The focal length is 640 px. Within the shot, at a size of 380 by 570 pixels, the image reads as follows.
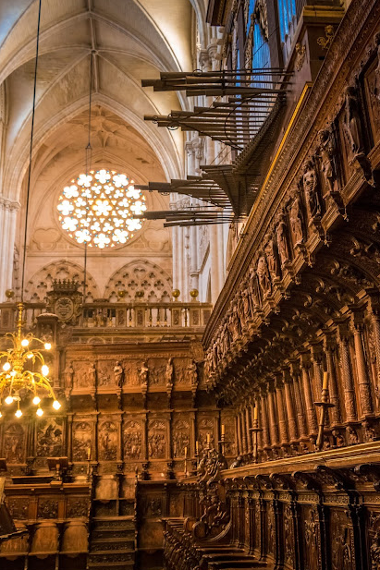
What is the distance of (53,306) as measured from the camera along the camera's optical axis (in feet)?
53.2

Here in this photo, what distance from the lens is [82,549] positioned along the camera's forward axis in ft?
37.6

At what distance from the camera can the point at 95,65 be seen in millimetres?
26980

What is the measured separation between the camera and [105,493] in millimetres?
13463

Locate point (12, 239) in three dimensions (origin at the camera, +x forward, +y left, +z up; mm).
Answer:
(26567, 7327, 1869)

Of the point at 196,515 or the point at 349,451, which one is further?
the point at 196,515

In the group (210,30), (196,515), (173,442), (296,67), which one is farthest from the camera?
(210,30)

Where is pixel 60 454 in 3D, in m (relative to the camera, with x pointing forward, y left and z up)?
(14.30, 2.88, -3.76)

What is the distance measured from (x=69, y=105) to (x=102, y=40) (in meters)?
3.53

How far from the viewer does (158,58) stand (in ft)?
79.6

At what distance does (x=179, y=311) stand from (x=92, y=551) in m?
7.79

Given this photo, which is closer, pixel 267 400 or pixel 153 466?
pixel 267 400

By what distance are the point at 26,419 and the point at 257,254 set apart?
28.5ft

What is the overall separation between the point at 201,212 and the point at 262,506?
6783 mm

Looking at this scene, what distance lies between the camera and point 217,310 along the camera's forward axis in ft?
39.9

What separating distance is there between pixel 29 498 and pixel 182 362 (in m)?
4.56

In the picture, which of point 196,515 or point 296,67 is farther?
point 196,515

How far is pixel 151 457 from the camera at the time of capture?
1429 cm

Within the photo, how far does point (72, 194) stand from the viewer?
3097 centimetres

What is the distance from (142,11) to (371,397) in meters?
20.4

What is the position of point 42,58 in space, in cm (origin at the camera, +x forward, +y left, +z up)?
(2598, 597, 913)

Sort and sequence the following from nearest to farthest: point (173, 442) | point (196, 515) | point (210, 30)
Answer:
point (196, 515) → point (173, 442) → point (210, 30)

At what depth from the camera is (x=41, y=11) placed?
2243 centimetres
